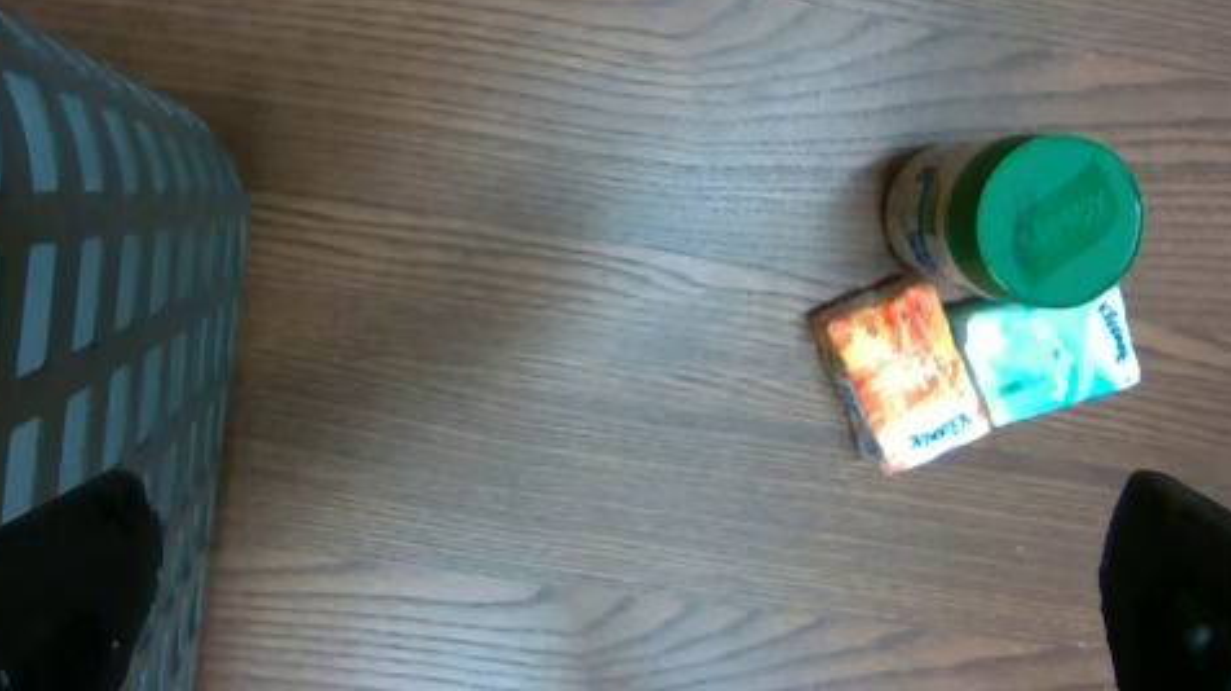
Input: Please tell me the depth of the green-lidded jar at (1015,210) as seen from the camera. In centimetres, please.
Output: 30.8
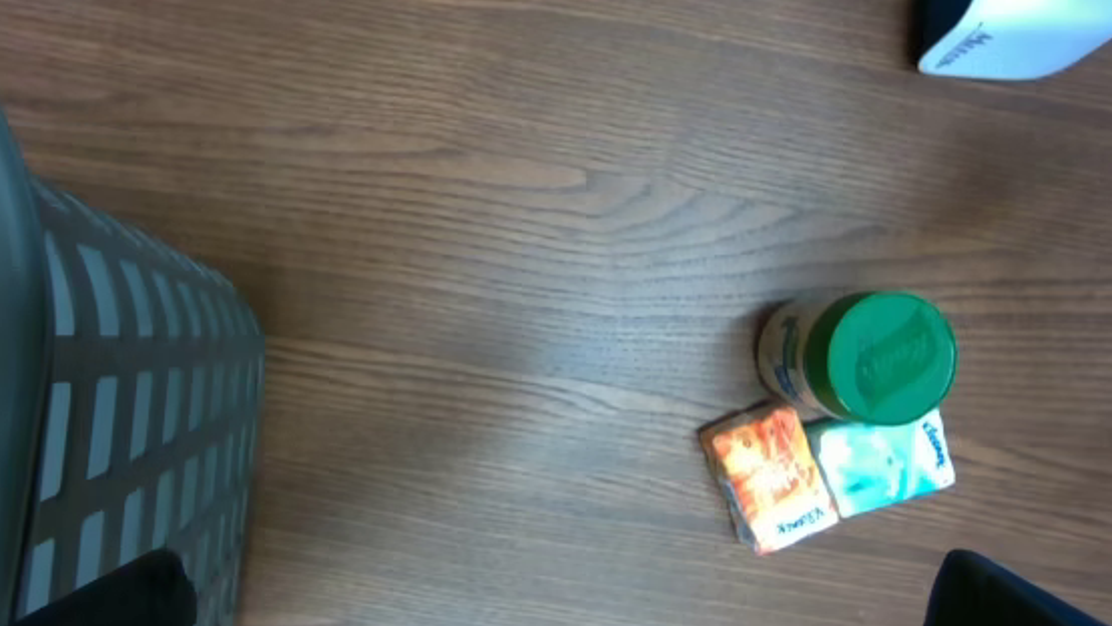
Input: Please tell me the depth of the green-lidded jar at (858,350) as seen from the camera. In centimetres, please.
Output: 30.9
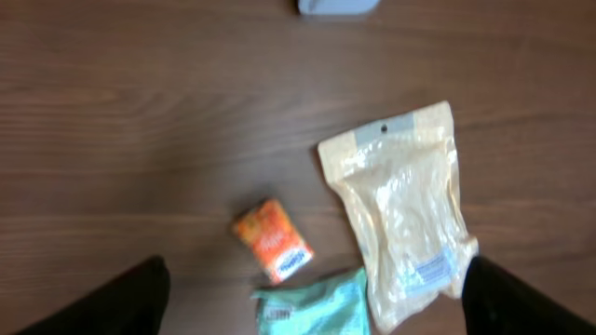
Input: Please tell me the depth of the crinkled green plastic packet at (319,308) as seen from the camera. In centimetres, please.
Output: 30.5
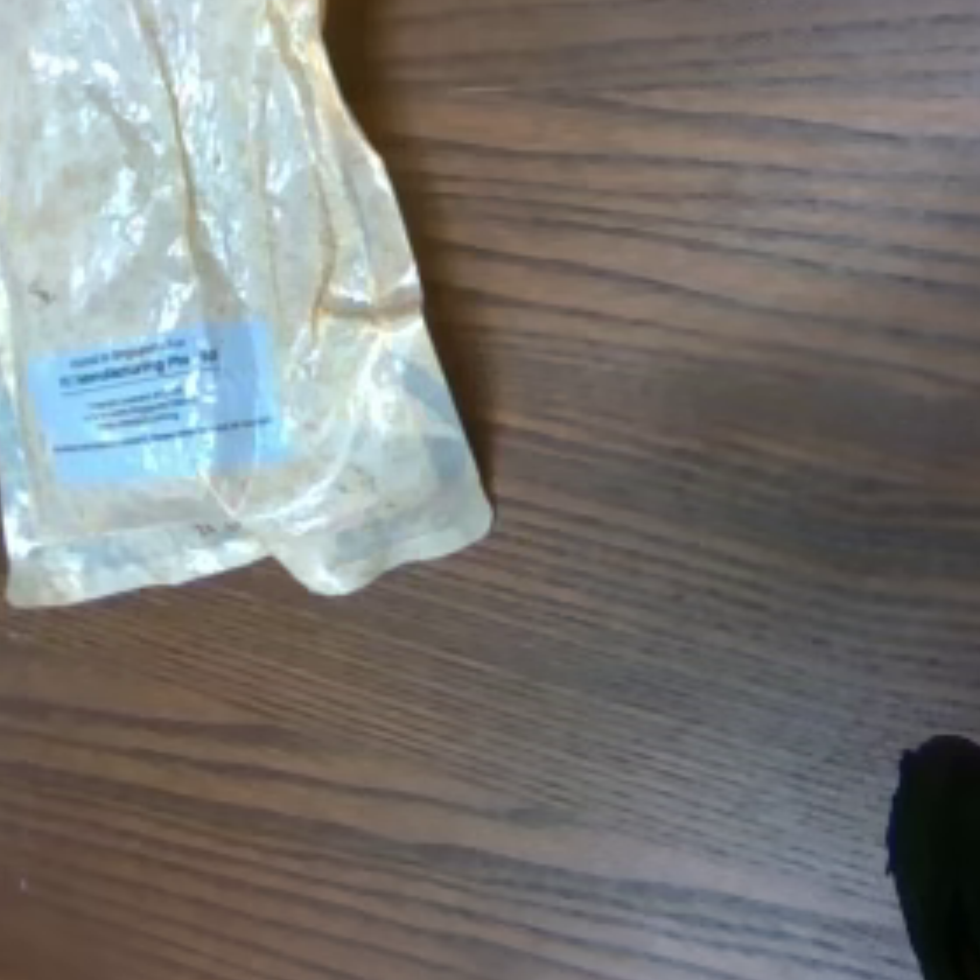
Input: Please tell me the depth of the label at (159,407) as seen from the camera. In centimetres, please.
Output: 26.2
